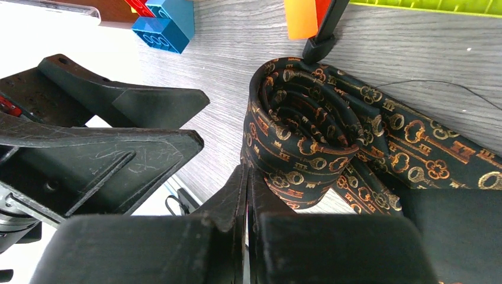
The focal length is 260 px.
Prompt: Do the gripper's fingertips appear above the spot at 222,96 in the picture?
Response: no

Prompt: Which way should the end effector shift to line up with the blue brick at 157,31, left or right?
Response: left

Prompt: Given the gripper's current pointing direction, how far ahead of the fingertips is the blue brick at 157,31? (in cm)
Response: 17.2

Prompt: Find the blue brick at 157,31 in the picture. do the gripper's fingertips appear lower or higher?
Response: lower

